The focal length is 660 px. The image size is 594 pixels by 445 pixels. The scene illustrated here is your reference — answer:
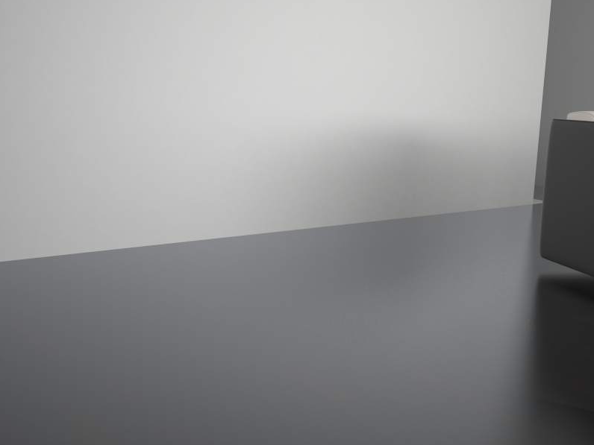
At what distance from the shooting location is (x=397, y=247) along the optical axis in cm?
314

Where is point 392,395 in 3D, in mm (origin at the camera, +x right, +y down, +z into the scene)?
(219, 390, 1560)

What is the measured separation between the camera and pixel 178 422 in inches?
54.1

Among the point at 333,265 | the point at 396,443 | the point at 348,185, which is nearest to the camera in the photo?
the point at 396,443

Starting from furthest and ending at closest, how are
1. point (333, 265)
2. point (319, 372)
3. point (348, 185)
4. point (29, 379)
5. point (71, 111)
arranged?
point (348, 185) > point (333, 265) > point (71, 111) > point (319, 372) > point (29, 379)

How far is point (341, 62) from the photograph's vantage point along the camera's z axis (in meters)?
3.38

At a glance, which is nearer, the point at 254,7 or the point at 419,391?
the point at 419,391

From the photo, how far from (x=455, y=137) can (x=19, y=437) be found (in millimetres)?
3428

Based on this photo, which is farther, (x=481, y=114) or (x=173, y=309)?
(x=481, y=114)

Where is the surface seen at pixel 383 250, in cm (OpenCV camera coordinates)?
(39, 13, 304)

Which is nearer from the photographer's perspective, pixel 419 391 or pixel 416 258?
pixel 419 391

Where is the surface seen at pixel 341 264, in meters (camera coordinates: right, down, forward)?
(0.18, 0.17, 2.72)

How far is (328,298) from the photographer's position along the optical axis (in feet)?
7.41

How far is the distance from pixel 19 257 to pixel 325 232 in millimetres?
1468

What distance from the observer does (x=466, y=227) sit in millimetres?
3798

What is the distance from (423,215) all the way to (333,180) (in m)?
0.86

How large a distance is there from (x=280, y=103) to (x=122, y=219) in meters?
0.96

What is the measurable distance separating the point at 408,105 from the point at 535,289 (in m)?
1.60

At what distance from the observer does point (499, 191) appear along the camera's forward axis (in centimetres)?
467

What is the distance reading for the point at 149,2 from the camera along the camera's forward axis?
2.59m

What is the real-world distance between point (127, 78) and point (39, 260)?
2.53 ft

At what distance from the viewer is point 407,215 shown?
3995 millimetres

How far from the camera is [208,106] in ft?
9.45
